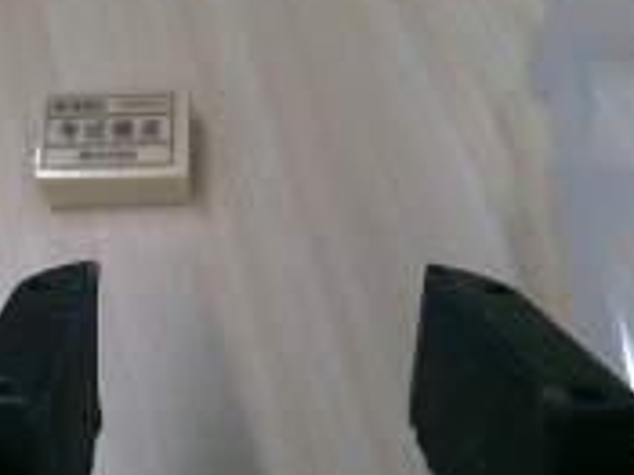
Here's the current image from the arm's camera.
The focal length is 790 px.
From the viewpoint of this photo, the eraser at column 117, row 146 is 159 millimetres away.
Pixel column 509, row 226 and pixel column 494, row 429 differ in depth, and the closer of them is pixel column 494, row 429.
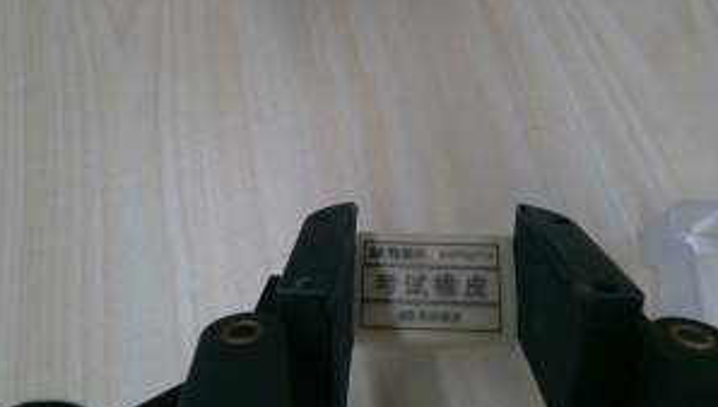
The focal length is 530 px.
From the viewpoint of this photo, the small pale eraser at column 432, row 290 is 95 millimetres away.
Pixel column 630, row 388 and pixel column 569, row 128 differ in depth, and the closer of them is pixel column 630, row 388.
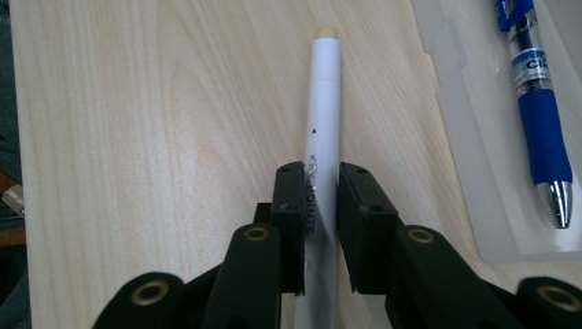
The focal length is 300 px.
From the viewpoint of this photo, the blue pen at column 542, row 108 is 116 millimetres away.
The white pen at column 323, row 124 and pixel column 349, row 191 differ in depth, and the closer of them is pixel column 349, row 191.
